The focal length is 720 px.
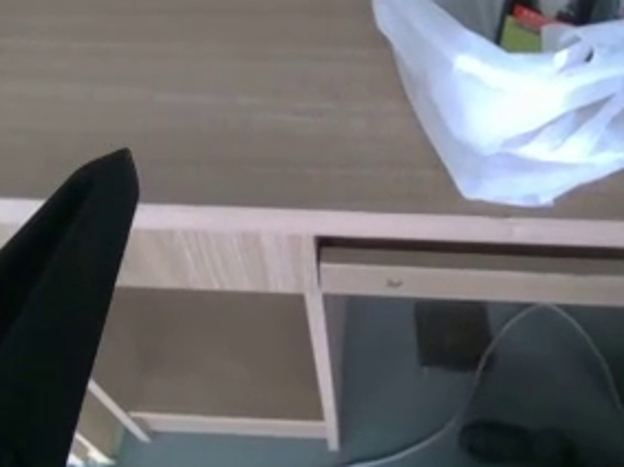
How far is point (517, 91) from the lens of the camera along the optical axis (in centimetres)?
34.1

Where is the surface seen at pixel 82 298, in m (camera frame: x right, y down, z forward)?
(-0.033, 0.009, 0.108)

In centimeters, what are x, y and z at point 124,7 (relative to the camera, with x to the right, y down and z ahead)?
(-13.2, -16.0, 51.0)

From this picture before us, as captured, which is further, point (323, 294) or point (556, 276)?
point (323, 294)

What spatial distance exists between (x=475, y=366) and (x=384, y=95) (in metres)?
0.70

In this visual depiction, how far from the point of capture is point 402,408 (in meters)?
1.05

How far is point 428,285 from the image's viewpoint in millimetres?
526

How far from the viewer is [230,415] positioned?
94.7cm

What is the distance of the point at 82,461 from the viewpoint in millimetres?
994

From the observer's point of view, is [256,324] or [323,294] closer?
[323,294]

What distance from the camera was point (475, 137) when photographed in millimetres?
364

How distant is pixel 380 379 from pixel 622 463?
0.35 meters

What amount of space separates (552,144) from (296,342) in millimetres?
664

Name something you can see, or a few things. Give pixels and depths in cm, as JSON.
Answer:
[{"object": "bag", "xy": [521, 78], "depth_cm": 33.7}]

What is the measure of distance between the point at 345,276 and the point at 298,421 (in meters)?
0.48

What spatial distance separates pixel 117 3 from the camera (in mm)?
513

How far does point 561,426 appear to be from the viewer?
3.348 ft

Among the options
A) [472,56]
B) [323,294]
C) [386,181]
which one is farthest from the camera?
[323,294]
